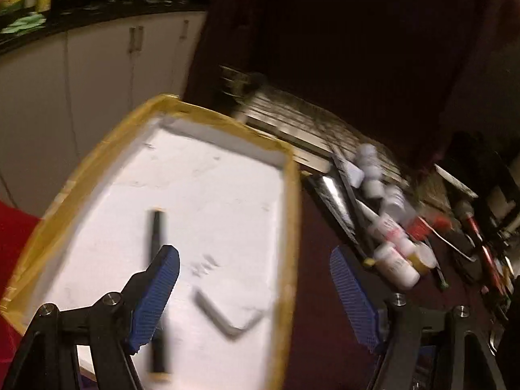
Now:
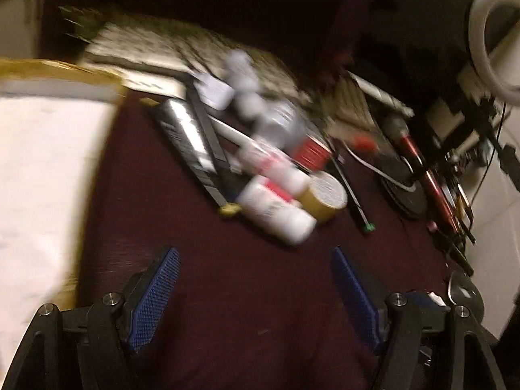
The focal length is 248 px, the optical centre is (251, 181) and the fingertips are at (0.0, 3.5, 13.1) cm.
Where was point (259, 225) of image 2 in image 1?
[385, 274]
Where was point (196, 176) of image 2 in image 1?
[348, 236]
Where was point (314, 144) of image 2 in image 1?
[421, 222]
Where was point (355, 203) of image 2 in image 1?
[437, 266]
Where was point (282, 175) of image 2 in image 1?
[401, 242]
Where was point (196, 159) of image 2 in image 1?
[346, 224]
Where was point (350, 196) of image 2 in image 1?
[433, 262]
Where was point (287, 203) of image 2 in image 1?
[406, 261]
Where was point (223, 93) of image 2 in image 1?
[358, 176]
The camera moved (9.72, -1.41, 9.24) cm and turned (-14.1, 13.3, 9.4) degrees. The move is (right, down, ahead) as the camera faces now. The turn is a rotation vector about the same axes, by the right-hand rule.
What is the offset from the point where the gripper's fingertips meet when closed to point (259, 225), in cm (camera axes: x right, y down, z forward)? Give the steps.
In image 1: (385, 274)
Lens distortion: too large to triangulate
Depth by eye ≈ 19.4 cm
Right of the camera = (x − centre x) × depth ÷ focal length = (259 − 251) × 19.4 ÷ 248 = 0.6 cm
Down from the camera = (y − centre y) × depth ÷ focal length = (225 − 181) × 19.4 ÷ 248 = 3.4 cm
Offset = (right, down, depth) − fingertips = (0.6, 3.4, 19.4) − (0.0, 3.5, 13.1) = (0.6, -0.1, 6.3) cm
Between the fingers? no
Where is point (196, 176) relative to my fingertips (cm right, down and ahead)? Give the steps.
In image 1: (348, 236)
Lens distortion: too large to triangulate
Depth by eye ≈ 21.2 cm
Right of the camera = (x − centre x) × depth ÷ focal length = (196 − 251) × 21.2 ÷ 248 = -4.7 cm
Down from the camera = (y − centre y) × depth ÷ focal length = (176 − 181) × 21.2 ÷ 248 = -0.4 cm
Offset = (right, down, depth) − fingertips = (-4.7, -0.4, 21.2) − (0.0, 3.5, 13.1) = (-4.7, -3.9, 8.1) cm
Between the fingers? no
